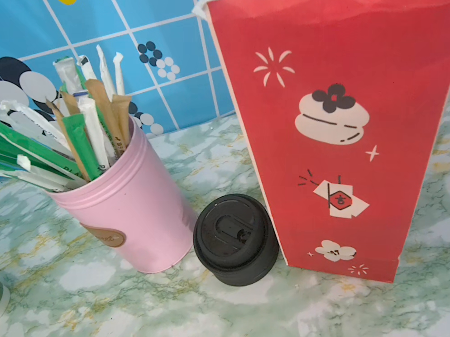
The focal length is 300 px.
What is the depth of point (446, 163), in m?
0.365
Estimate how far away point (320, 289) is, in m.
0.313
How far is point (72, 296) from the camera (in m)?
0.381
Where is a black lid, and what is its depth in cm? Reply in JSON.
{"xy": [234, 232], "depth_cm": 32.2}
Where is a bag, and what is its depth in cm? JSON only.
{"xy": [337, 11], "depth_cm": 13.0}
